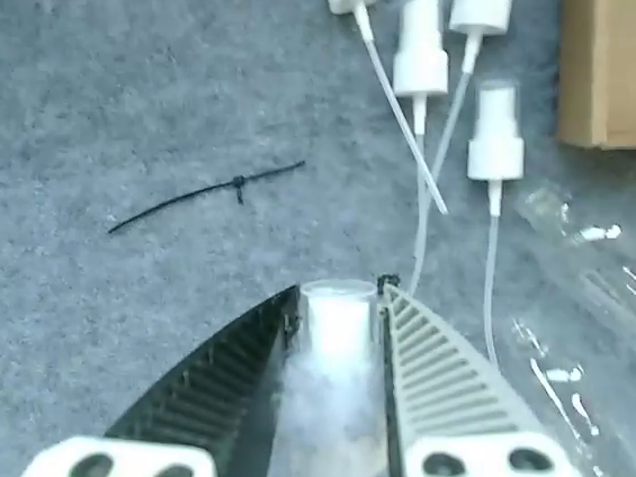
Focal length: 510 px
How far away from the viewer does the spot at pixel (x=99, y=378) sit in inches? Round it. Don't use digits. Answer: Eleven inches.
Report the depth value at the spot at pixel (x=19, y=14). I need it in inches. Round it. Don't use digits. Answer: Nine inches.
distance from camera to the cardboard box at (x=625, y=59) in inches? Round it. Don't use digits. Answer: Eight inches.
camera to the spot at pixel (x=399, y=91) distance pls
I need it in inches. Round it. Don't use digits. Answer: Eight inches.
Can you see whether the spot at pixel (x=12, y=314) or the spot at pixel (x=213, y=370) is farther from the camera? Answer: The spot at pixel (x=12, y=314).
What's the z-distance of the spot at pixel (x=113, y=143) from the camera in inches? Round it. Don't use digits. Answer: Ten inches.
